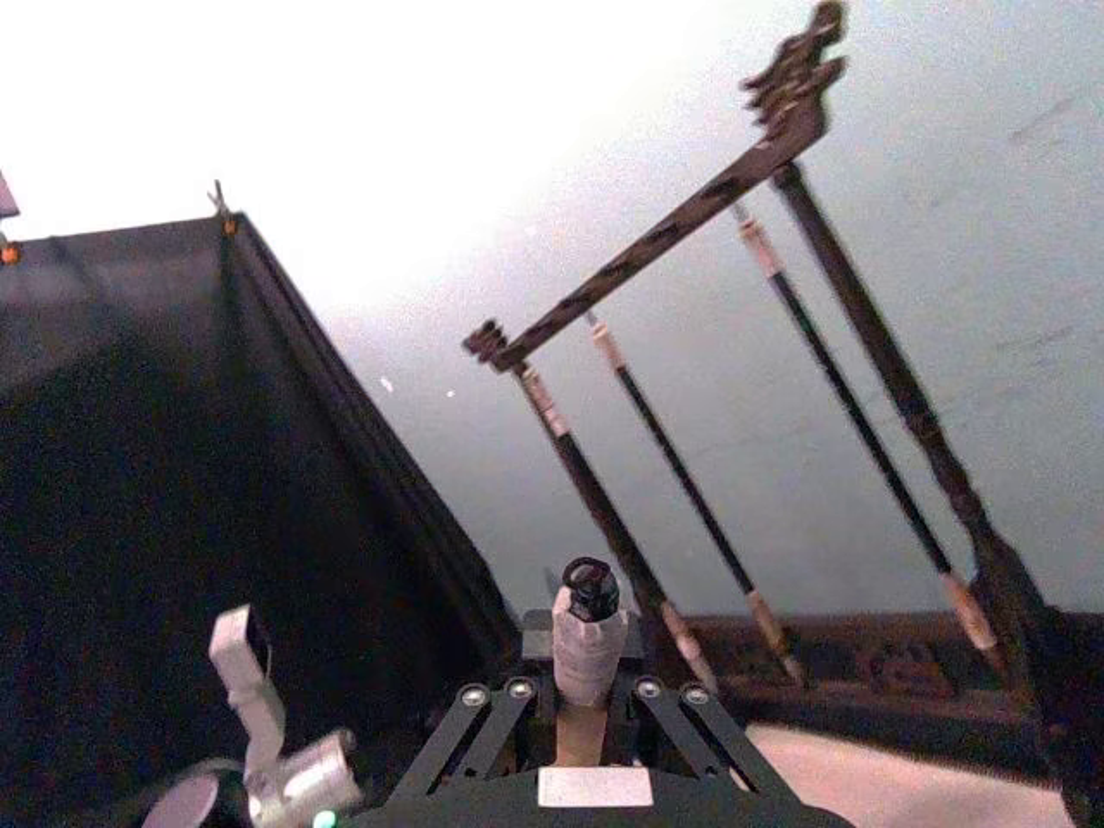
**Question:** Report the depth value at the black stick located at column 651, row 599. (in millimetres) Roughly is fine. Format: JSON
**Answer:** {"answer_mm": 480}

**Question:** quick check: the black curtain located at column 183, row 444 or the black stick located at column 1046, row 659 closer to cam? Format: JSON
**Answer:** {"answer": "black stick"}

